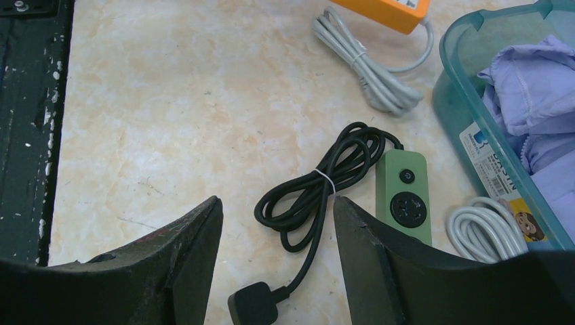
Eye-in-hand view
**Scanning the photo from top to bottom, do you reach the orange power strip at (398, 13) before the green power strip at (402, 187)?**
Yes.

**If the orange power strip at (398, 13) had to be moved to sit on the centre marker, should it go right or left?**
Left.

